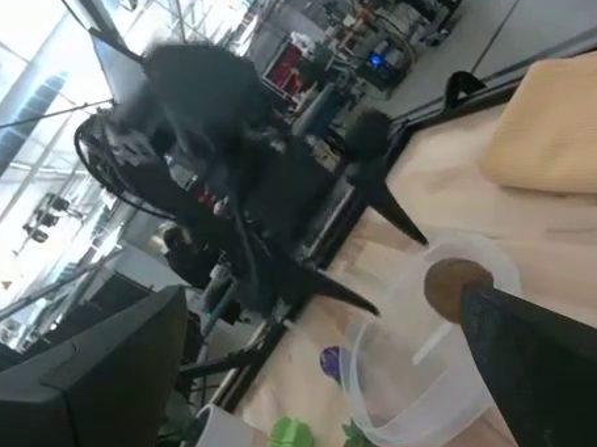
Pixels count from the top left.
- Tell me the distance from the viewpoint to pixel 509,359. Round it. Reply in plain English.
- Somewhere near 0.09 metres.
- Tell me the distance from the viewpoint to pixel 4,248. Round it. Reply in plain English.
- Somewhere near 3.97 metres.
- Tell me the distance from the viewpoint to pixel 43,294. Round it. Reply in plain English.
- Somewhere near 4.18 metres.
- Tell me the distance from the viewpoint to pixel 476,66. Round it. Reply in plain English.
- Somewhere near 3.34 metres.
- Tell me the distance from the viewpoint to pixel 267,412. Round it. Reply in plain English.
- Somewhere near 0.62 metres.
